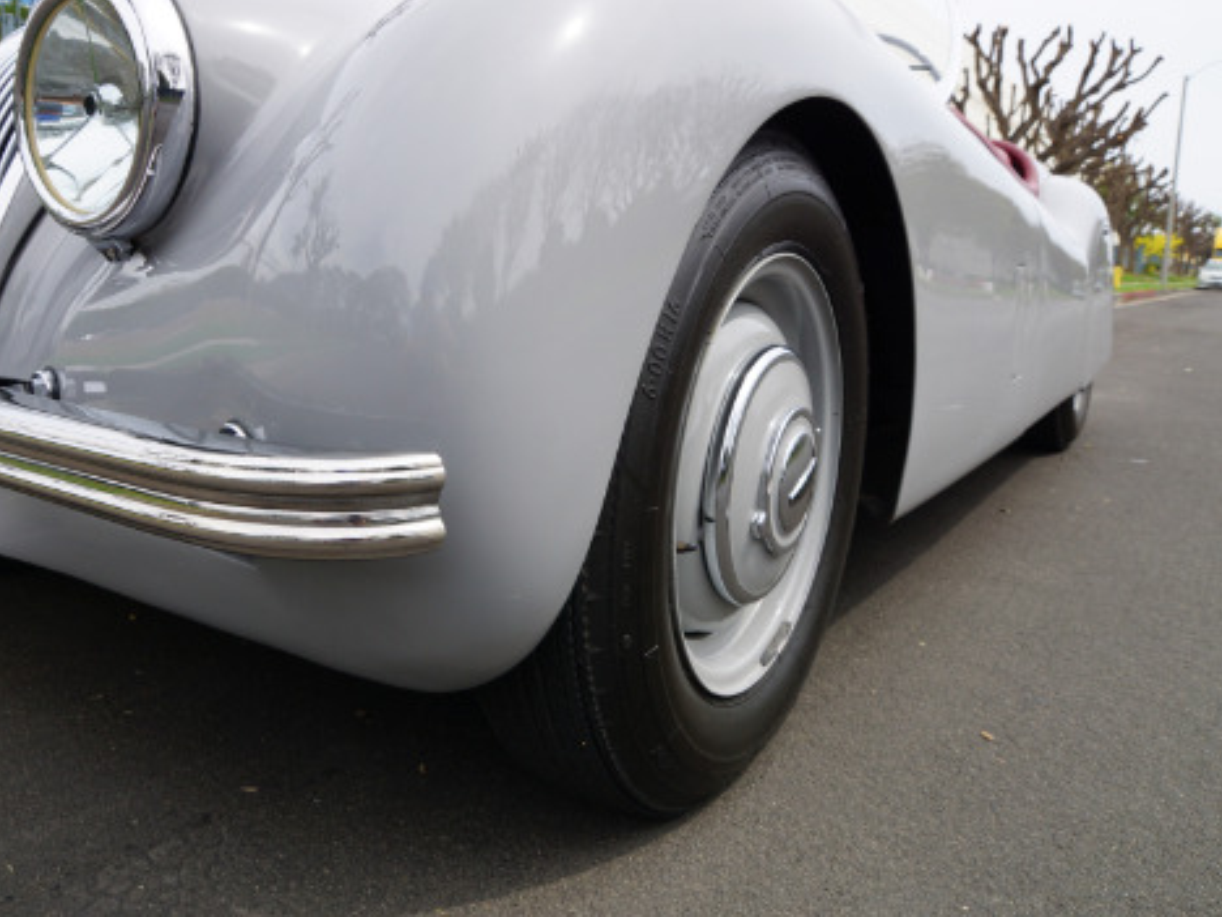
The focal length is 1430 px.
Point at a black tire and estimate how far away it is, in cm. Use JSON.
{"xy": [641, 589], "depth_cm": 126.7}
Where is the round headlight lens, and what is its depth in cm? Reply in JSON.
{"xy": [105, 100], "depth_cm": 130.7}
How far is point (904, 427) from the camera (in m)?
1.75
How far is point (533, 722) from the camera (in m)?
1.31
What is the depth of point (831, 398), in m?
1.64
